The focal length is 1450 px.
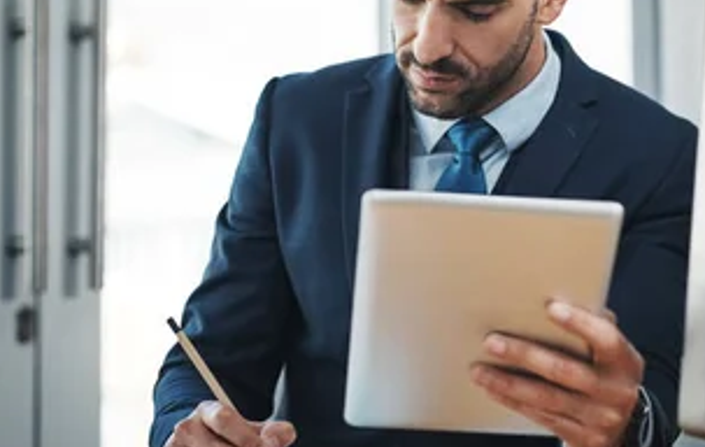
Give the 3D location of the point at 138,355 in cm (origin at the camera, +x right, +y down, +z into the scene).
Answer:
(-37, 22, 248)

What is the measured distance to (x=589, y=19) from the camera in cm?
329

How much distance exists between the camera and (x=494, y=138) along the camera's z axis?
1900mm

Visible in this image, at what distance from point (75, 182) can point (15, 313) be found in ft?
0.75

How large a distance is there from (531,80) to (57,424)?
38.0 inches

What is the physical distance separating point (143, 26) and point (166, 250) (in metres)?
0.39

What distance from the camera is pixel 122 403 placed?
246 cm

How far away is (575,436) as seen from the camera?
133cm

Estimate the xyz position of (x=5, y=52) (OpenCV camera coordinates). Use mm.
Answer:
(-554, -273, 2289)

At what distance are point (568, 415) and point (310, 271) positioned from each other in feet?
2.06

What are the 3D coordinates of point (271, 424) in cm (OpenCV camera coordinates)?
(-8, 19, 138)

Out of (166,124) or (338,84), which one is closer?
(338,84)

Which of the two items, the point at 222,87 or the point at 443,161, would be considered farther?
the point at 222,87

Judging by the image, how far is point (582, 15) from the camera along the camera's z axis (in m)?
3.27

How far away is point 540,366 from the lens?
1213 millimetres

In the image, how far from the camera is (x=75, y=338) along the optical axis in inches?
92.7

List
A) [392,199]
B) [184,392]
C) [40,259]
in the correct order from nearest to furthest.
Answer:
[392,199] → [184,392] → [40,259]

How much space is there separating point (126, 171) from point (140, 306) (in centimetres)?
23

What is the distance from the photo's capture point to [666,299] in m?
1.69

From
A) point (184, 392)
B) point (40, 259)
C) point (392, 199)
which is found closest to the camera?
point (392, 199)

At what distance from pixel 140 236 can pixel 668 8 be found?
146cm

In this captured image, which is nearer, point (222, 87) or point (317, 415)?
point (317, 415)

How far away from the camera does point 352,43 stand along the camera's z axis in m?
2.85
